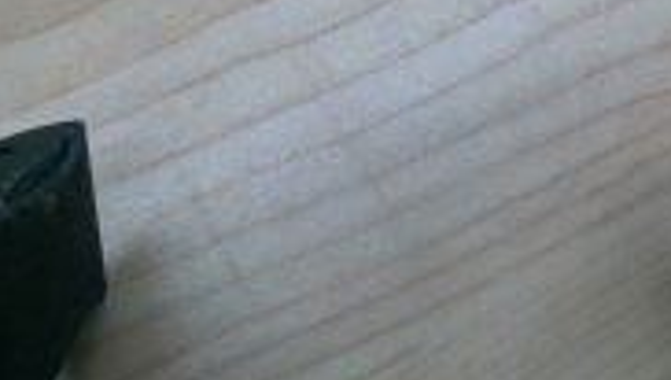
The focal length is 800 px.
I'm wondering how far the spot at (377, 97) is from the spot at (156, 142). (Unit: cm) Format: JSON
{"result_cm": 3.1}

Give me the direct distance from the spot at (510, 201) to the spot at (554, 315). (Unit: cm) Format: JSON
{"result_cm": 1.6}

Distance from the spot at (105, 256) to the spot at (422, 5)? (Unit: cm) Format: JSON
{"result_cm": 5.8}

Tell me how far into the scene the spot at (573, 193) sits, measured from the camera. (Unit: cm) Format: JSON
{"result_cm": 10.7}

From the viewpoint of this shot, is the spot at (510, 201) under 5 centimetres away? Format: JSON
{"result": false}

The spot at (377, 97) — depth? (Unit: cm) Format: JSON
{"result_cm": 11.3}

